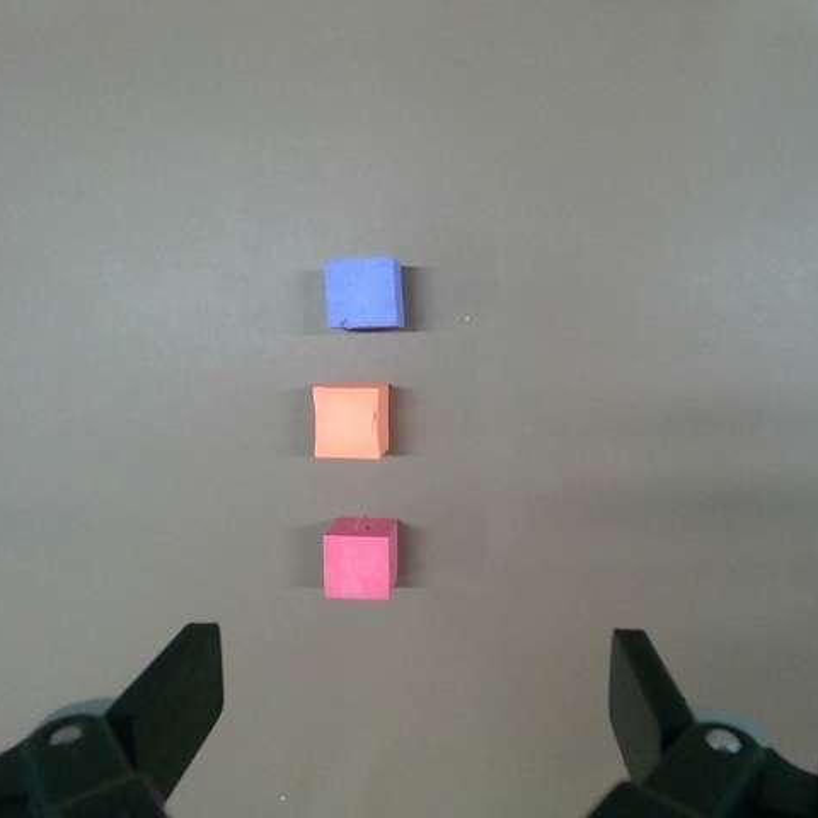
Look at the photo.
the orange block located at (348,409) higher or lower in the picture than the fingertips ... Higher.
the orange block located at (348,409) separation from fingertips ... 43cm.
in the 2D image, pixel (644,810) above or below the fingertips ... Below.
